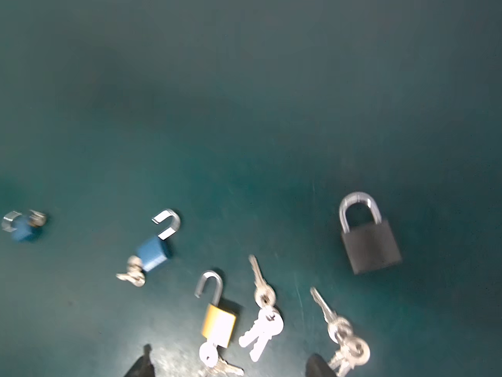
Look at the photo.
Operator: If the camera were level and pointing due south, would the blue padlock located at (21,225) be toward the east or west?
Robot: east
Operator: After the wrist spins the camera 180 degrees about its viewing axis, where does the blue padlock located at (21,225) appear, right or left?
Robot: right
